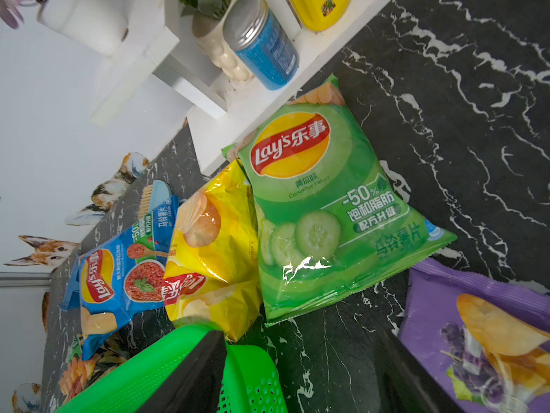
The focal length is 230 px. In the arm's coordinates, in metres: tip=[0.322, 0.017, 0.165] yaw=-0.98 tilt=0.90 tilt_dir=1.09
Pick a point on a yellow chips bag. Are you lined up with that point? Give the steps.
Yellow chips bag: at (211, 270)
Going straight down, the gripper lands at: (382, 309)
Gap right in the image ≈ -0.159 m
Gap up in the image ≈ 0.033 m
Image right, in the arm's axes = (cos(yaw), sin(yaw)) = (cos(-0.98), sin(-0.98)) = (0.557, -0.830)
Image up, in the arm's axes = (-sin(yaw), cos(yaw)) = (0.830, 0.557)
Move = gap right · image right + gap up · image up = -0.159 · (0.557, -0.830) + 0.033 · (0.830, 0.557) = (-0.061, 0.150) m
Goal = tip + move = (0.322, 0.017) + (-0.061, 0.150) = (0.261, 0.167) m
Length of the move = √((-0.061)² + 0.150²) = 0.162 m
Lined up (within 0.02 m)? 0.162 ≥ 0.02, so no
